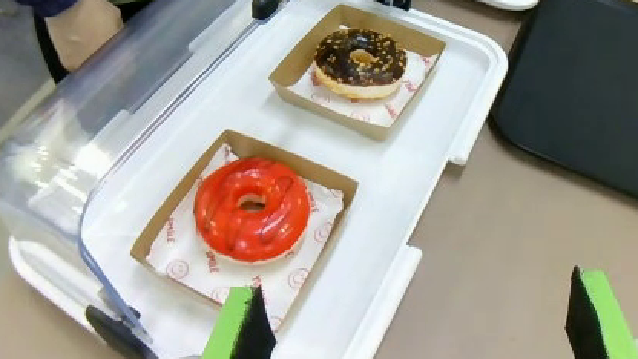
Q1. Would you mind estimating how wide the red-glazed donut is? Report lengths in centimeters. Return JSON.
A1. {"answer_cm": 9.1}

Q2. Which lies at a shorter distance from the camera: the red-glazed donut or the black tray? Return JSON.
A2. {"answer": "red-glazed donut"}

